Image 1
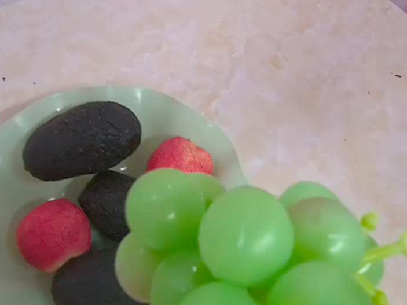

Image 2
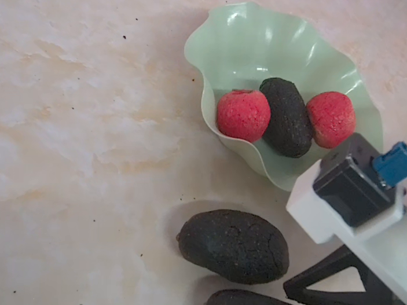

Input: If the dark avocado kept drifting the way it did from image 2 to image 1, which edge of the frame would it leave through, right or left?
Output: Left.
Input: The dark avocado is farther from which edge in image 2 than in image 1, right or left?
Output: Left.
